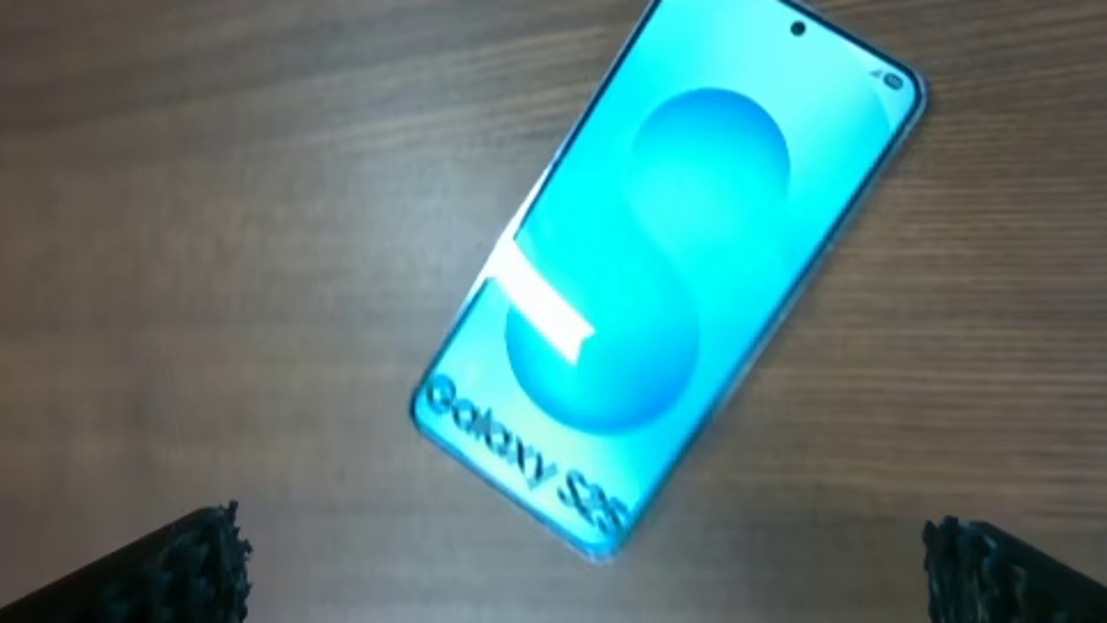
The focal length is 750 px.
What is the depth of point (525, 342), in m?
0.200
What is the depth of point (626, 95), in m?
0.192
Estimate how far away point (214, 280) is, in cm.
22.7
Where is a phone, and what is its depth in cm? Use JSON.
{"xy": [752, 113], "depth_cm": 18.6}
